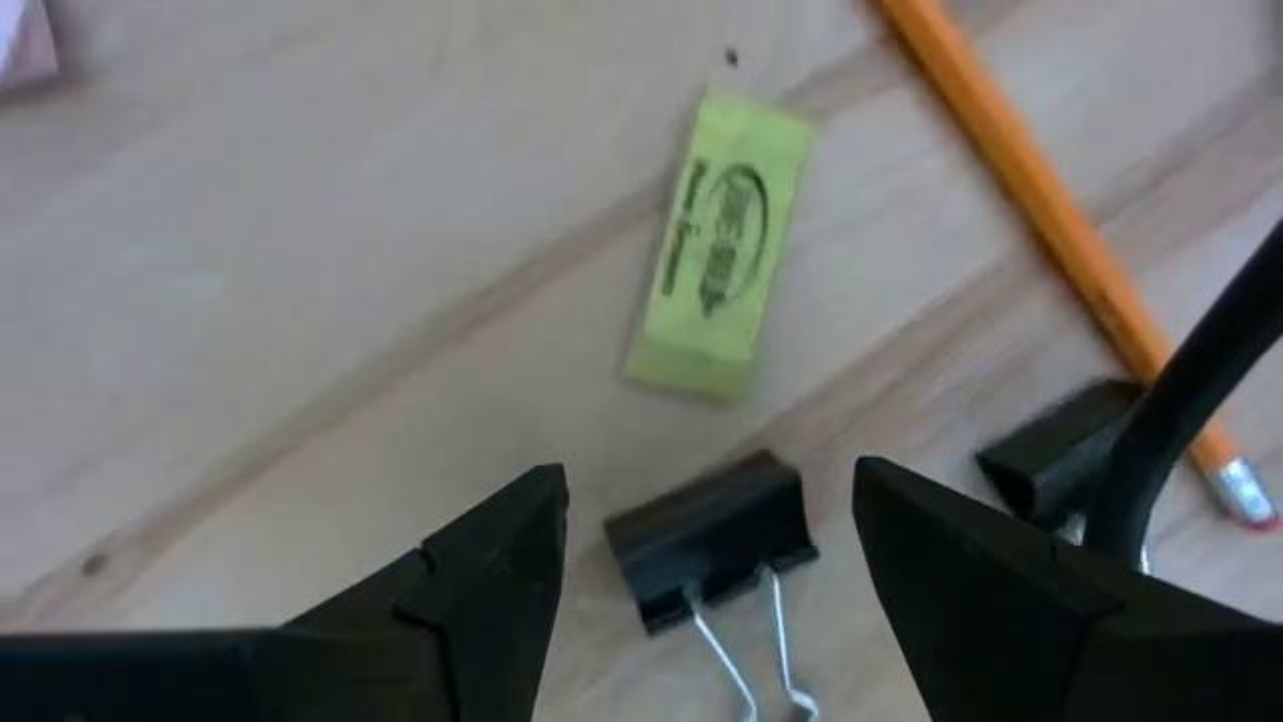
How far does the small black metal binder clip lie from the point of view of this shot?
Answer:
0.107 m.
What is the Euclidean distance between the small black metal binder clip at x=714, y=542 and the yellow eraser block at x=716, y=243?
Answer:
0.049 m.
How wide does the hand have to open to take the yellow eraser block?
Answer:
0.020 m.
